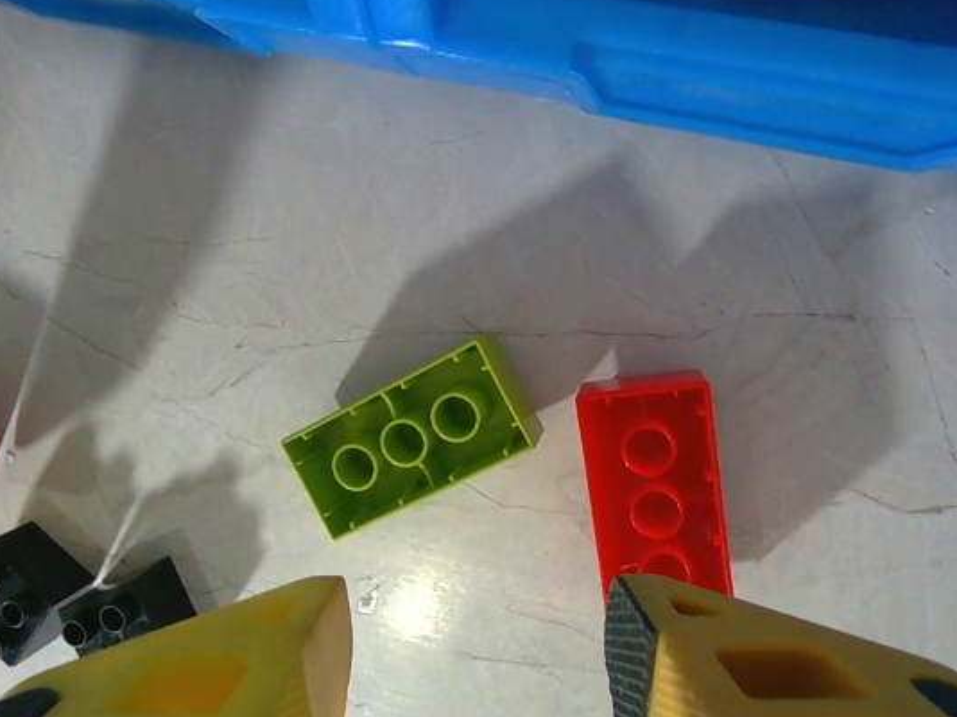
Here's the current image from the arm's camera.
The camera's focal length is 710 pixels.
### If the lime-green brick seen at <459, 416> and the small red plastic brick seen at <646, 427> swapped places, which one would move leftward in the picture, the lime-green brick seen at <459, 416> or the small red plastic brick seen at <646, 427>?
the small red plastic brick

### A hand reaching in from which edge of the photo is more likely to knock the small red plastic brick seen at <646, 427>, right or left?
right

